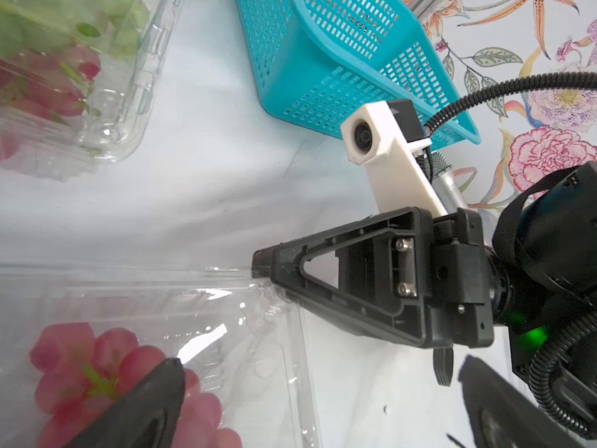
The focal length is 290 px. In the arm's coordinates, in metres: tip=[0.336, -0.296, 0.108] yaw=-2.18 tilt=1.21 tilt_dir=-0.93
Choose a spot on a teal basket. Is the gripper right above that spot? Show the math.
Teal basket: pixel (314, 77)
Where the gripper would land: (207, 399)
Error right in the picture: about 0.012 m
Error up in the picture: about 0.211 m
Picture right, in the arm's axes = (cos(yaw), sin(yaw)) = (cos(-2.18), sin(-2.18)) = (-0.572, -0.820)
Picture up, in the arm's axes = (-sin(yaw), cos(yaw)) = (0.820, -0.572)
Move = error right * picture right + error up * picture up = 0.012 * (-0.572, -0.820) + 0.211 * (0.820, -0.572) = (0.166, -0.131) m
New position = tip + move = (0.336, -0.296) + (0.166, -0.131) = (0.502, -0.427) m
Length of the move = sqrt(0.166^2 + (-0.131)^2) = 0.211 m
Lined up (within 0.02 m)? 0.211 >= 0.02, so no
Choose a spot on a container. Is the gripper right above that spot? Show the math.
Container: pixel (43, 42)
Where the gripper would land: (207, 399)
Error right in the picture: about -0.123 m
Error up in the picture: about 0.118 m
Picture right, in the arm's axes = (cos(yaw), sin(yaw)) = (cos(-2.18), sin(-2.18)) = (-0.572, -0.820)
Picture up, in the arm's axes = (-sin(yaw), cos(yaw)) = (0.820, -0.572)
Move = error right * picture right + error up * picture up = -0.123 * (-0.572, -0.820) + 0.118 * (0.820, -0.572) = (0.167, 0.033) m
New position = tip + move = (0.336, -0.296) + (0.167, 0.033) = (0.503, -0.263) m
Length of the move = sqrt(0.167^2 + 0.033^2) = 0.170 m
Lined up (within 0.02 m)? 0.170 >= 0.02, so no
